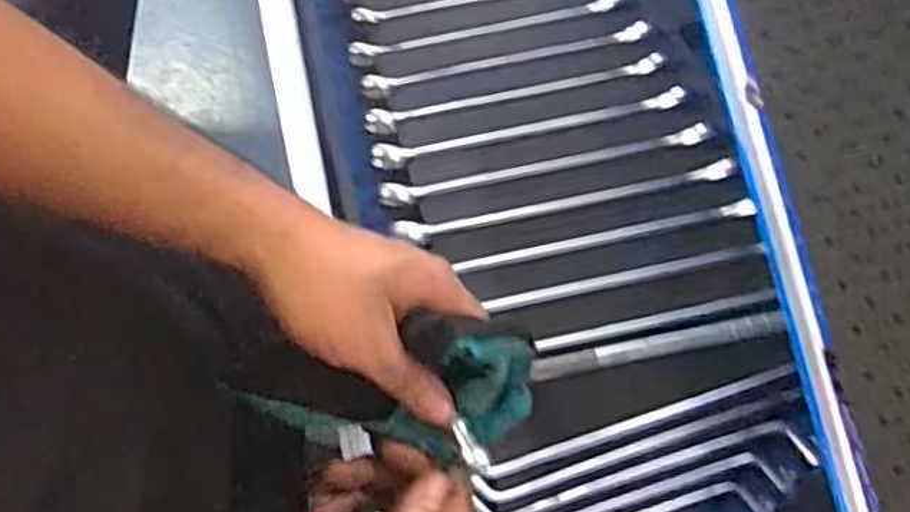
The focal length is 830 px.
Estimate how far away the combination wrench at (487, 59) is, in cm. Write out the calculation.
Edge pixels: (356, 76), (661, 49)
True span across the view: about 21.8 cm
Apparent span = sqrt((661 - 356)^2 + (76 - 49)^2) = 306 px
Distance from the camera = focal length * true span / apparent span = 830 * 21.8 / 306 = 59.1 cm
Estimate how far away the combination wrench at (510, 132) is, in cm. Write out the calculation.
Edge pixels: (371, 157), (683, 101)
True span across the view: about 22.2 cm
Apparent span = sqrt((683 - 371)^2 + (157 - 101)^2) = 317 px
Distance from the camera = focal length * true span / apparent span = 830 * 22.2 / 317 = 58.1 cm
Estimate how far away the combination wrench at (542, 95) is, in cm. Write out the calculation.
Edge pixels: (363, 120), (674, 74)
True span across the view: about 22.2 cm
Apparent span = sqrt((674 - 363)^2 + (120 - 74)^2) = 314 px
Distance from the camera = focal length * true span / apparent span = 830 * 22.2 / 314 = 58.7 cm
